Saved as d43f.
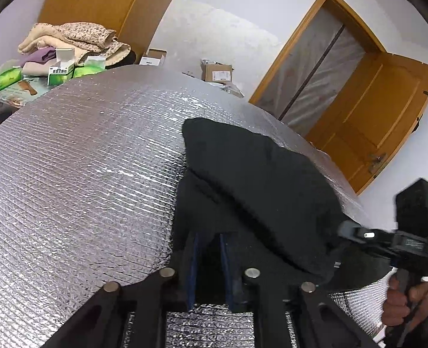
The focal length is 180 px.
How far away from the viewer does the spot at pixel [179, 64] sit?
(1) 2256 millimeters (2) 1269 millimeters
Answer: 2
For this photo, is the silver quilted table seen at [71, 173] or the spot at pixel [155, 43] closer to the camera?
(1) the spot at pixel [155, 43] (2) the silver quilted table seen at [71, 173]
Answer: 2
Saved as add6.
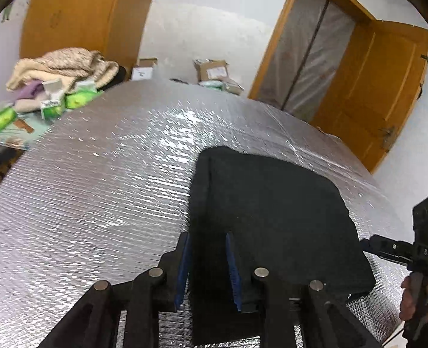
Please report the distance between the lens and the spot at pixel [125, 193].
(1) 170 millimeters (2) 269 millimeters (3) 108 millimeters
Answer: 1
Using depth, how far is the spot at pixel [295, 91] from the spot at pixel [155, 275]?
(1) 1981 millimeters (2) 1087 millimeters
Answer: 1
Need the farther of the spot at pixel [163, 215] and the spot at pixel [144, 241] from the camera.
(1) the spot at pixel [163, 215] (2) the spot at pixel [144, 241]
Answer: 1
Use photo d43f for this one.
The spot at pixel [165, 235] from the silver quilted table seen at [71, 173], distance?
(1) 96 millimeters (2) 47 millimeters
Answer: 1
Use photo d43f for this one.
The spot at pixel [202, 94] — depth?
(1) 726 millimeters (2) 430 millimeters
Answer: 2
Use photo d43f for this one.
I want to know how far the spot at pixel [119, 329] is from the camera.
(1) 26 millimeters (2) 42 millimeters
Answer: 2
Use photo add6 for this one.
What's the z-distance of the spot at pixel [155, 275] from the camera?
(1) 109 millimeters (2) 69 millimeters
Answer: 2
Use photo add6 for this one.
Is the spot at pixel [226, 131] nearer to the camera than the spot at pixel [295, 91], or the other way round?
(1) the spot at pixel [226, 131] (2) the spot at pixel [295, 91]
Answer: 1
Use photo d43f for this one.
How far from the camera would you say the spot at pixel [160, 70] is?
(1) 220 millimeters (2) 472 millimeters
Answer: 2
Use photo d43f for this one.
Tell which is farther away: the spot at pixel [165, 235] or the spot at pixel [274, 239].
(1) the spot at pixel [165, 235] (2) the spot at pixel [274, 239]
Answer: 2
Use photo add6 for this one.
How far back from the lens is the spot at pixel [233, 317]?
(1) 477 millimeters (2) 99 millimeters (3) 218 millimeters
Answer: 2
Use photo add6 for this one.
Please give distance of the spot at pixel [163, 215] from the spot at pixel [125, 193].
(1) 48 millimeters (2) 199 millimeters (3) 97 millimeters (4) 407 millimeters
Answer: 1
